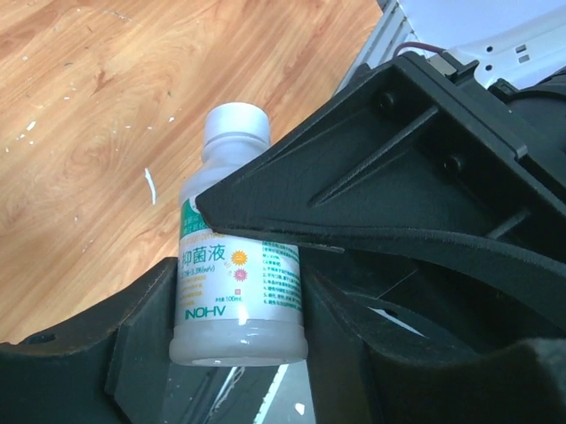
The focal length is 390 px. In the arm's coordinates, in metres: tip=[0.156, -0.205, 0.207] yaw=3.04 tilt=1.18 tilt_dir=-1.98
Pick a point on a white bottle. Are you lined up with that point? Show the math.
White bottle: pixel (238, 308)
Spot straight below the gripper: (236, 265)
Offset right in the image: about -0.021 m
Offset up in the image: about -0.015 m
Image right, in the arm's axes = (cos(yaw), sin(yaw)) = (cos(3.04), sin(3.04)) = (-0.995, 0.101)
Image up, in the arm's axes = (-sin(yaw), cos(yaw)) = (-0.101, -0.995)
Move = offset right * image right + offset up * image up = -0.021 * (-0.995, 0.101) + (-0.015) * (-0.101, -0.995) = (0.022, 0.013) m
Goal = tip + move = (0.156, -0.205) + (0.022, 0.013) = (0.178, -0.192) m
Distance to move = sqrt(0.022^2 + 0.013^2) = 0.026 m
Lined up (within 0.02 m)? 0.026 >= 0.02, so no
